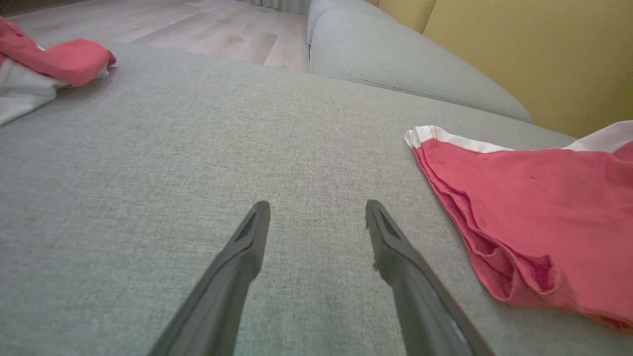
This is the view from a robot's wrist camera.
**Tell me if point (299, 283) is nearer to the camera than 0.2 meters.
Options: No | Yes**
Yes

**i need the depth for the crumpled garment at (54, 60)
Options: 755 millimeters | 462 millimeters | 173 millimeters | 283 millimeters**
173 millimeters

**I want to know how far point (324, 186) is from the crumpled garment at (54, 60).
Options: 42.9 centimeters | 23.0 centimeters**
23.0 centimeters

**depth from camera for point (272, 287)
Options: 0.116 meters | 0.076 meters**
0.116 meters

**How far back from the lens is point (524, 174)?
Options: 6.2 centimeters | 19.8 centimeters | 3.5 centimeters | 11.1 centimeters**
19.8 centimeters

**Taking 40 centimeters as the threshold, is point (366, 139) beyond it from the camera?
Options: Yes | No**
No

